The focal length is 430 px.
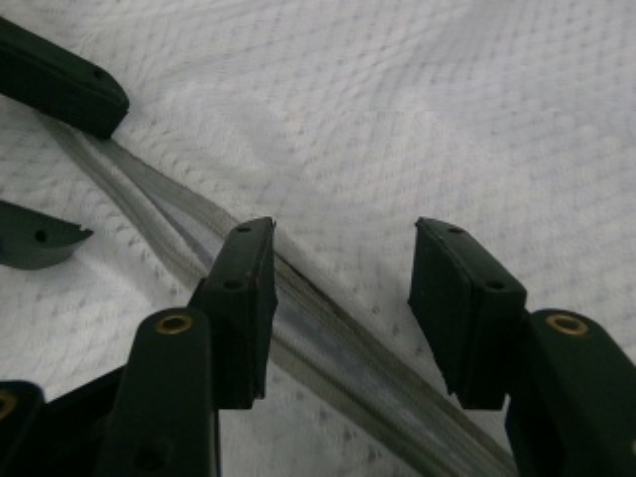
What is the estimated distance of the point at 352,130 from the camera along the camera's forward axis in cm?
14.7

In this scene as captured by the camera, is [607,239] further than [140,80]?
No

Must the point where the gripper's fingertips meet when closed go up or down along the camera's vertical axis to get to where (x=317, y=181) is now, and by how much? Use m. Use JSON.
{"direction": "up", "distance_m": 0.023}

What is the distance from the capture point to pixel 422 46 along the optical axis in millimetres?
159

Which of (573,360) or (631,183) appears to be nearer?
(573,360)

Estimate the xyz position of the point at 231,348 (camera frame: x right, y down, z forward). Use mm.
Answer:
(-14, 18, 71)

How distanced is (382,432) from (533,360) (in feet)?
0.129

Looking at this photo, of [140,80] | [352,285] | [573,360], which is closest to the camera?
[573,360]

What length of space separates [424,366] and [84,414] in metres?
0.066

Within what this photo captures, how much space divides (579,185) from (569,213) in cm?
1.1

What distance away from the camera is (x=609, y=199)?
5.28 inches

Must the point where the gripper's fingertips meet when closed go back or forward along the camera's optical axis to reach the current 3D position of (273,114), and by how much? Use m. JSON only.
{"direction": "forward", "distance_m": 0.038}

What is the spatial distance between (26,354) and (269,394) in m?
0.058

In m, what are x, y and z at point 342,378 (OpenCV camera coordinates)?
(0.005, 0.031, 0.096)

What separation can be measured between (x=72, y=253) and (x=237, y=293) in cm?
6.2

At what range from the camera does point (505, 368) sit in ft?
0.246

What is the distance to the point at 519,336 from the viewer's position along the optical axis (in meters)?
0.071

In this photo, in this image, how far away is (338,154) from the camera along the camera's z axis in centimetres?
14.3

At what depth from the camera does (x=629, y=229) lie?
0.424 feet

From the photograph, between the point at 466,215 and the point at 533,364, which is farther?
the point at 466,215

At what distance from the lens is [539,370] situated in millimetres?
63

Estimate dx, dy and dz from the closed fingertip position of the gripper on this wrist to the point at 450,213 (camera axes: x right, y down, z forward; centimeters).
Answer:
(3.3, -1.4, 1.8)

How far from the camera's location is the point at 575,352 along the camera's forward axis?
62 mm

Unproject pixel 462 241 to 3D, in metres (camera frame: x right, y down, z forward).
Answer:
(0.029, 0.001, 0.088)

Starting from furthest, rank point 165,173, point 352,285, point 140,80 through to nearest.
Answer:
point 140,80, point 165,173, point 352,285

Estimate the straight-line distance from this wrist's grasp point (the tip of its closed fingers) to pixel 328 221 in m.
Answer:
0.013

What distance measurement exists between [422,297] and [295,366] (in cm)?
3.2
